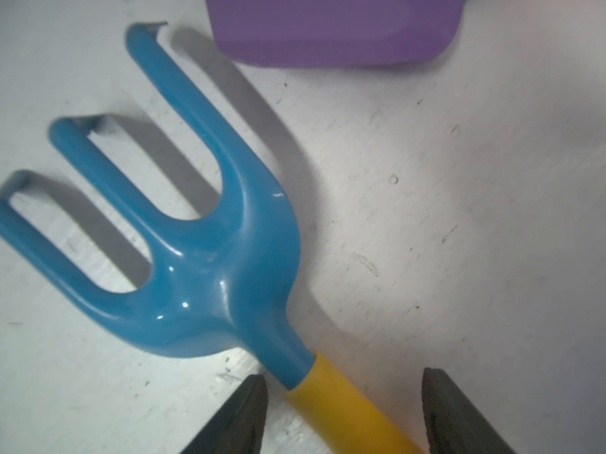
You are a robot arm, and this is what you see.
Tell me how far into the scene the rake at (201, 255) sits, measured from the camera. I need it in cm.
7.8
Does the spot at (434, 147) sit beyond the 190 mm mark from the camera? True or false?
false
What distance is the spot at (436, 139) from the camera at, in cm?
9.4
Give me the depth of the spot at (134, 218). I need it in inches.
3.3
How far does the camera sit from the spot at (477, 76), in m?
0.095
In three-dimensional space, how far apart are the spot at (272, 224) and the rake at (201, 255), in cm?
2.3
